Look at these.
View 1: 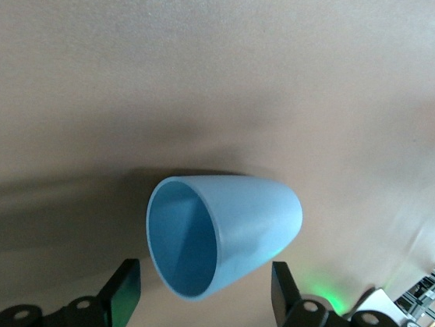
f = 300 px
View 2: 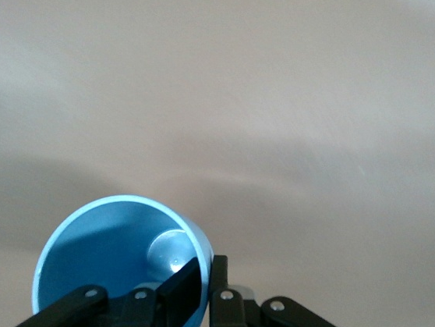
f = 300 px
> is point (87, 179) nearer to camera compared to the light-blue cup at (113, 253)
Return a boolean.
false
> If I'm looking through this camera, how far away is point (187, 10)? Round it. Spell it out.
twenty-six centimetres
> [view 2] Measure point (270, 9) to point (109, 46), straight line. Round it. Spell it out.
fourteen centimetres
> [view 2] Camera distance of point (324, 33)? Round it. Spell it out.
twenty-eight centimetres
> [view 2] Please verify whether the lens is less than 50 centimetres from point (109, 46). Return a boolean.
true
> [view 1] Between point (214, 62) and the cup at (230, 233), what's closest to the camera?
the cup at (230, 233)
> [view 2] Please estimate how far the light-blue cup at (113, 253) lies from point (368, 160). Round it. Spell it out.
twenty-six centimetres
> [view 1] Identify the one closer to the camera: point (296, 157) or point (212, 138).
point (212, 138)
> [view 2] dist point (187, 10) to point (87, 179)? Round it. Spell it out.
seventeen centimetres
